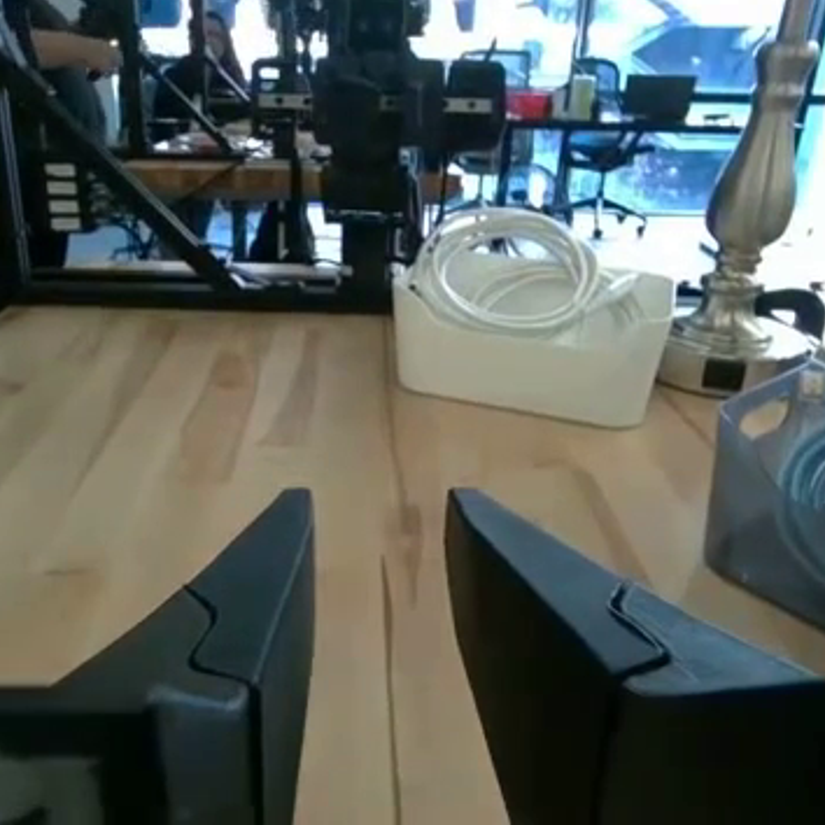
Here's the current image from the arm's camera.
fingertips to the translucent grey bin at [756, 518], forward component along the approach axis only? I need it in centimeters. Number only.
21.4

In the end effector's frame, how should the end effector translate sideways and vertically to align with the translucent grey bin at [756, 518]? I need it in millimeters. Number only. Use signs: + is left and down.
[-189, 118]

